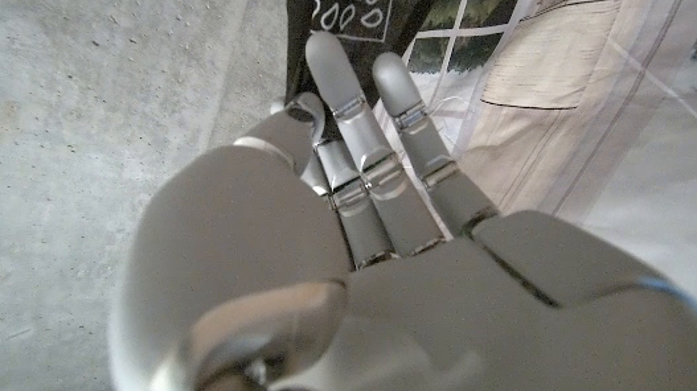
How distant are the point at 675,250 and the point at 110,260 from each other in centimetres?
89.3

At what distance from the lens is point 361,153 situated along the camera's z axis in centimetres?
11.6

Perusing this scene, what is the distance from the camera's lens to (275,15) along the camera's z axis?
25.75 inches

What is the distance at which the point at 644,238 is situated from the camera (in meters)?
0.218

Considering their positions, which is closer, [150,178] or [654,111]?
[654,111]

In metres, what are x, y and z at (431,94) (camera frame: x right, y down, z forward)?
(0.137, -0.154, 0.484)

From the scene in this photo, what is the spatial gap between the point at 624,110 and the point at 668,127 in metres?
0.038

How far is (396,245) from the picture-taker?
0.358 ft

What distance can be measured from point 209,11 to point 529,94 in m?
0.595

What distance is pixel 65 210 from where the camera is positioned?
0.577 metres

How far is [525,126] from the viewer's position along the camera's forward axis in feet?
1.112

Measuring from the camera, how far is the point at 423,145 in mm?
121

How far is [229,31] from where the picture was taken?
615mm

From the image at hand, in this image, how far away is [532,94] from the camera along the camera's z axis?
34.0 cm

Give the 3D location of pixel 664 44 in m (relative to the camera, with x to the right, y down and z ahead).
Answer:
(0.277, -0.122, 0.261)

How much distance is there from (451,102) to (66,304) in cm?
87.7

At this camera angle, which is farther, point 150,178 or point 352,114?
point 150,178

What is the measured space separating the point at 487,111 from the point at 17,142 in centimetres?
76.5

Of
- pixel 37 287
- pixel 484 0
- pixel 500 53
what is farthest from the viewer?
pixel 37 287

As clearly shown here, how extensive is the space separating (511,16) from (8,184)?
33.81 inches

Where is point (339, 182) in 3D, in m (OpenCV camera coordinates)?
(-0.004, -0.005, 0.133)

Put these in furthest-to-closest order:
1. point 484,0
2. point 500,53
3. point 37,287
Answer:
point 37,287
point 484,0
point 500,53
